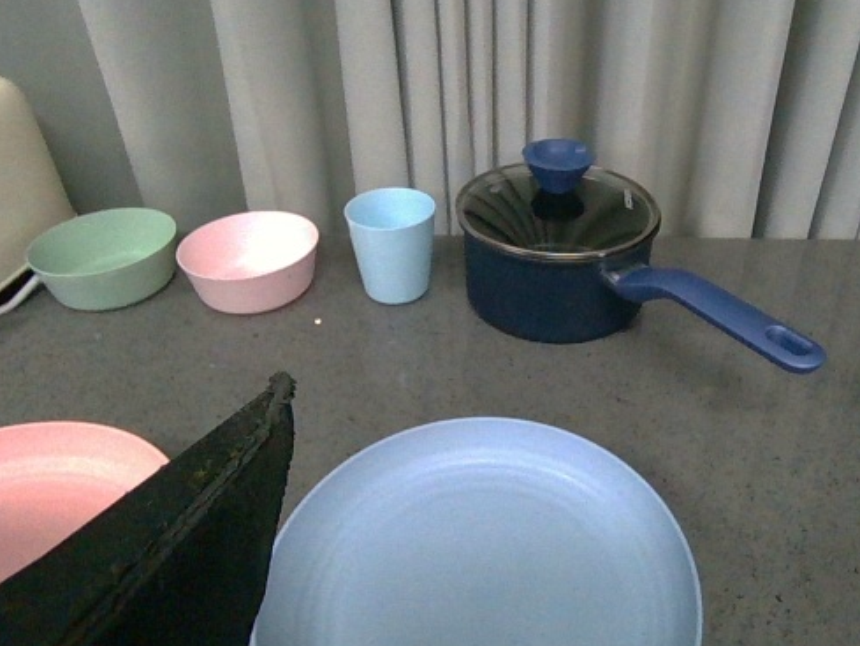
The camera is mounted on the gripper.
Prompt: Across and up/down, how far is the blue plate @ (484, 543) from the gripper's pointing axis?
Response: 1.1in left, then 10.9in down

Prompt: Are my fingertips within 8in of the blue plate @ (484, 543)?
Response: no

